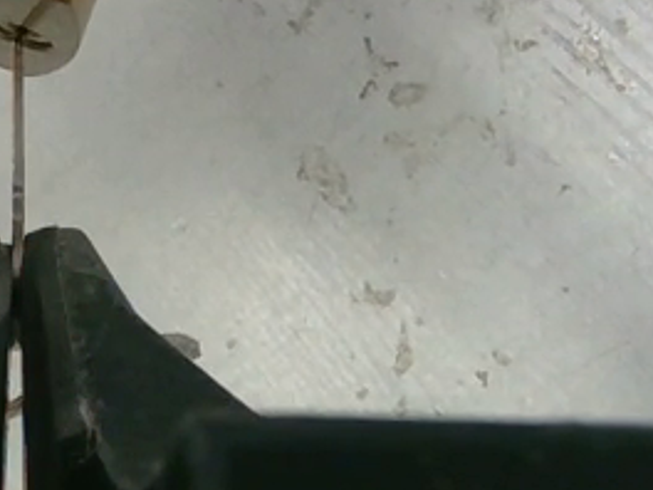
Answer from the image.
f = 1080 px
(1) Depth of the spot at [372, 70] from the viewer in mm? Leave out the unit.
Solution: 311
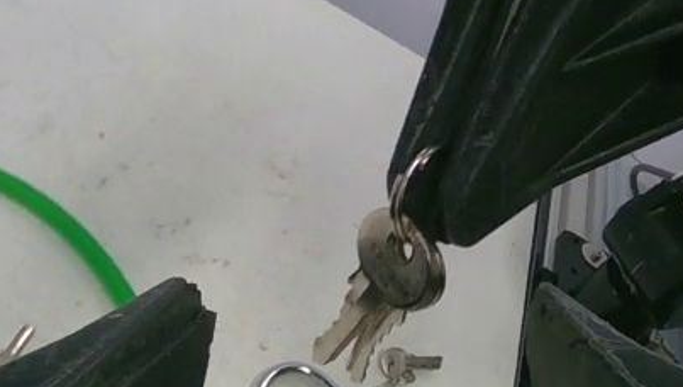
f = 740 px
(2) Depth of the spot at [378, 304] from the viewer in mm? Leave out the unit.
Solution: 134
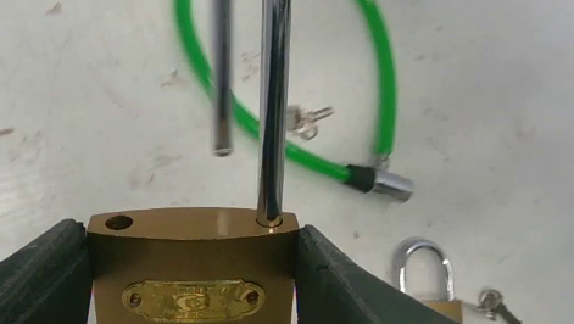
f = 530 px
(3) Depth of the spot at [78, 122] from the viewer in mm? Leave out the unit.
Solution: 337
